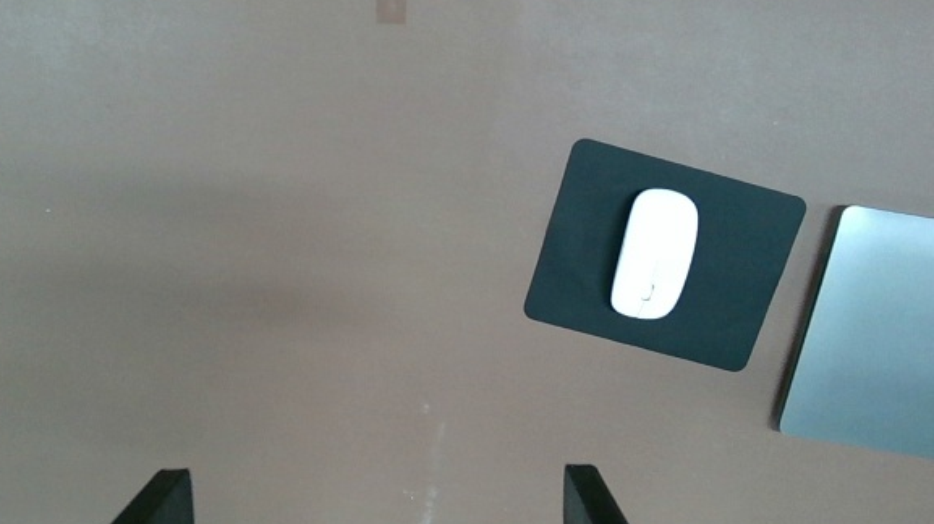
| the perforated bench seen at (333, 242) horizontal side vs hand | not visible |
